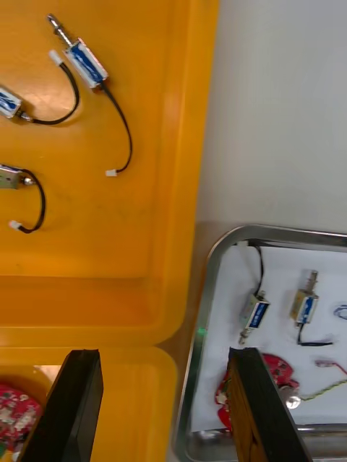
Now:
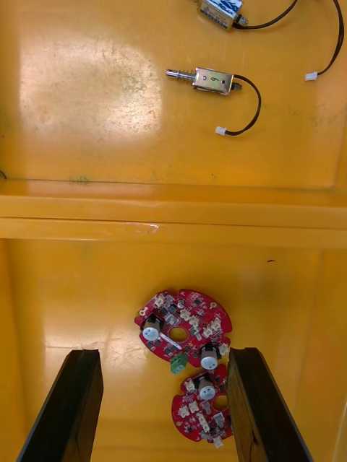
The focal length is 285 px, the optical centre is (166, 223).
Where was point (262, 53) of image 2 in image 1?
[58, 146]
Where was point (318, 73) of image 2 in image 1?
[117, 171]
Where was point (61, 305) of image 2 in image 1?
out of view
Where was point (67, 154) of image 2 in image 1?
out of view
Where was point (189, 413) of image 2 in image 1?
out of view
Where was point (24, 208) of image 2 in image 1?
out of view
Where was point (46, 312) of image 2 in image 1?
out of view
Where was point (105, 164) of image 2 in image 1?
out of view
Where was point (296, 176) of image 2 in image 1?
[108, 266]
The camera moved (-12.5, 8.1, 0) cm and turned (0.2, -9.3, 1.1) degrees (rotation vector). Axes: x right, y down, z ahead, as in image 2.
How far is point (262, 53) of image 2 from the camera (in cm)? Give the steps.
Match in image 1: (58, 146)
Lens distortion: too large to triangulate
Estimated depth ≈ 22.7 cm
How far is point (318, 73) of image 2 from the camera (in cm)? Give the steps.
Match in image 1: (117, 171)
Lens distortion: small
With the camera's turn undone = (117, 171) rotated by (-0.2, 9.3, -1.1) degrees = (163, 173)
Parallax in x = 163 - 318 = -155 px
Pixels from centre = 163 - 166 = -3 px
Depth = (focal length * move right - pixels from centre * move ahead) / parallax = (285 * (-12.5) - (-3) * 0) / (-155) = (-3562.5 - 0) / (-155) = -3562.5 / (-155) = 23.0 cm
